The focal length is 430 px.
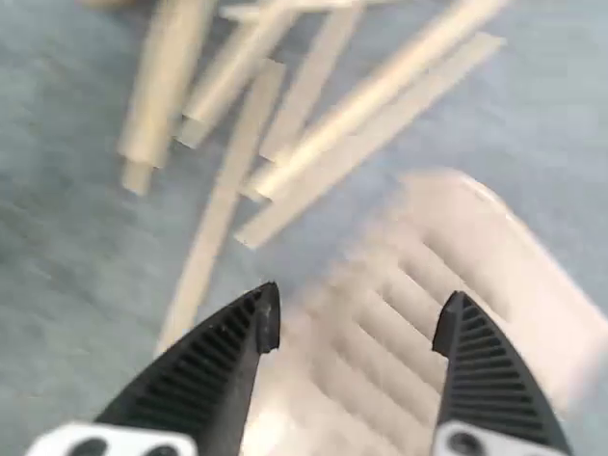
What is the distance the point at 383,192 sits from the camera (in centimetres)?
25.4

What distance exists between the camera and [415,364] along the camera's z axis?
27.0 cm

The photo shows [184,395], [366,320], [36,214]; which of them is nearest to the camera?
[184,395]

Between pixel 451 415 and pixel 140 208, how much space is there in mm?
185

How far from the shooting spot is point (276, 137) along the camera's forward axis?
0.774 ft

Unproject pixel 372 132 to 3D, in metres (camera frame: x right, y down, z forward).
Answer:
(0.039, -0.055, 0.248)

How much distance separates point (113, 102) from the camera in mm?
216

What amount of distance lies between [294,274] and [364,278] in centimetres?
4.3

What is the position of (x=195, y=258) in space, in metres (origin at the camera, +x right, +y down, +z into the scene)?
(-0.057, 0.016, 0.231)

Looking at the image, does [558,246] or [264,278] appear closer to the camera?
[264,278]

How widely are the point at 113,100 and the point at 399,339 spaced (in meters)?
0.206

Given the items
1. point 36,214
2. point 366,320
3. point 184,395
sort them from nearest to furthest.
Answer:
point 184,395
point 36,214
point 366,320

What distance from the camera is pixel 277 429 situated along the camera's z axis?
0.251 m

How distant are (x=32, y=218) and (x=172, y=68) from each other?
3.89 inches

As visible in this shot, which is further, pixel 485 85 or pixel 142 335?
pixel 485 85

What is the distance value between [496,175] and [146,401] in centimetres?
24.8

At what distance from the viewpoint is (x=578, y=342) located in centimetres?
30.1

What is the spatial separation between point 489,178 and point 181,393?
238 mm

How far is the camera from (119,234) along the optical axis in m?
0.221

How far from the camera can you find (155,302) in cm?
22.8

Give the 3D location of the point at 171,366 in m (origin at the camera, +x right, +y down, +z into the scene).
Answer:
(-0.028, 0.030, 0.094)

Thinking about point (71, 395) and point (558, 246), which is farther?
point (558, 246)

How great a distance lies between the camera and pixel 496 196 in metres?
0.272
